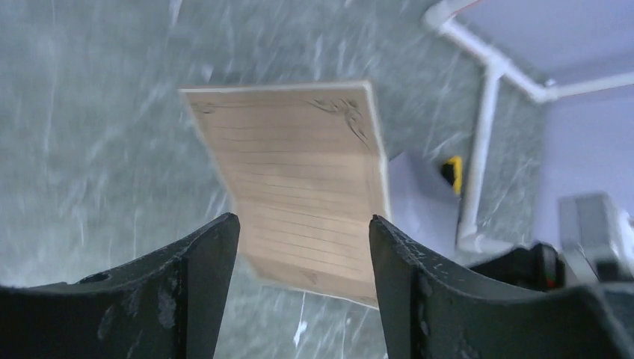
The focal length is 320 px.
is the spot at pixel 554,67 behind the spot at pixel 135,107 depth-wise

Yes

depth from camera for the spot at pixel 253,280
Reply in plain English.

The z-distance from the camera to the spot at pixel 253,280 is 16.3 inches.

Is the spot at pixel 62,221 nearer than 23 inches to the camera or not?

Yes

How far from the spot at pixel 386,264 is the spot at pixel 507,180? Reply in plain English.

The real-world distance between the spot at pixel 507,180 and the spot at pixel 386,264 is approximately 28.0 inches.

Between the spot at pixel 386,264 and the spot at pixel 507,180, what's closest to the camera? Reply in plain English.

Measured from the camera, the closer of the spot at pixel 386,264 and the spot at pixel 507,180 is the spot at pixel 386,264.

